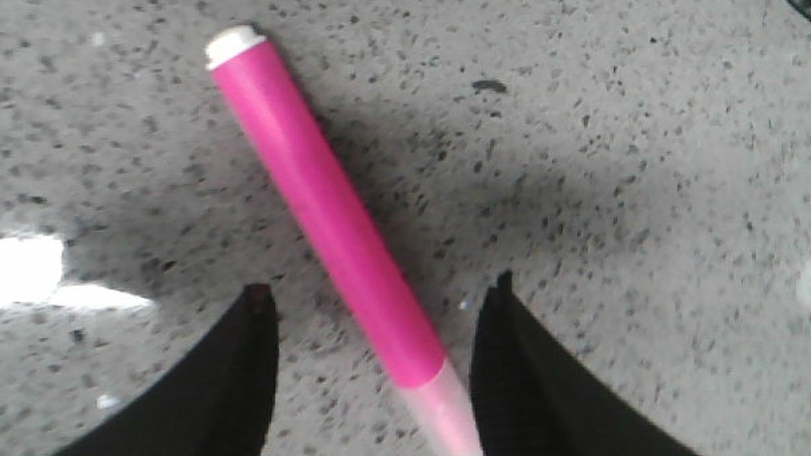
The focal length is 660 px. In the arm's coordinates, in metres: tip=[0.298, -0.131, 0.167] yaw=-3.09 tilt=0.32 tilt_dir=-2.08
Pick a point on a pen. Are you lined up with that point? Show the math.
Pen: pixel (314, 200)
Going straight down, the gripper lands at: (344, 266)
Error right in the image ≈ -0.007 m
Error up in the image ≈ 0.016 m
Image right, in the arm's axes = (cos(yaw), sin(yaw)) = (cos(-3.09), sin(-3.09)) = (-0.999, -0.052)
Image up, in the arm's axes = (-sin(yaw), cos(yaw)) = (0.052, -0.999)
Move = error right · image right + error up · image up = -0.007 · (-0.999, -0.052) + 0.016 · (0.052, -0.999) = (0.008, -0.016) m
Goal = tip + move = (0.298, -0.131) + (0.008, -0.016) = (0.306, -0.147) m
Length of the move = √(0.008² + (-0.016)²) = 0.018 m
Lined up (within 0.02 m)? 0.018 < 0.02, so yes
